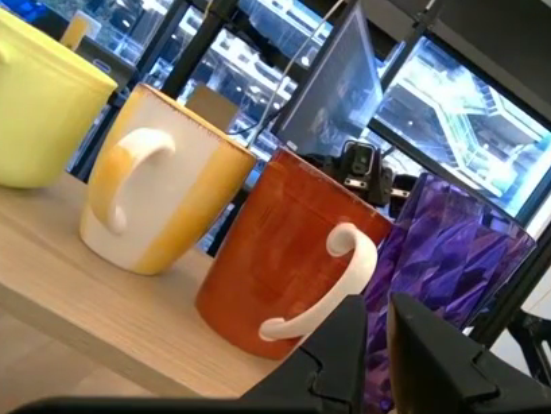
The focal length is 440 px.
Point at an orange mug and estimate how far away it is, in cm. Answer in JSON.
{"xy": [282, 277], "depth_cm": 26.1}
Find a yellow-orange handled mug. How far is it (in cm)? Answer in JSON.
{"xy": [171, 170], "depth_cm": 25.0}
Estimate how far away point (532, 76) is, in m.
3.450
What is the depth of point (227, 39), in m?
1.295
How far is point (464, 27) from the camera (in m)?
3.400
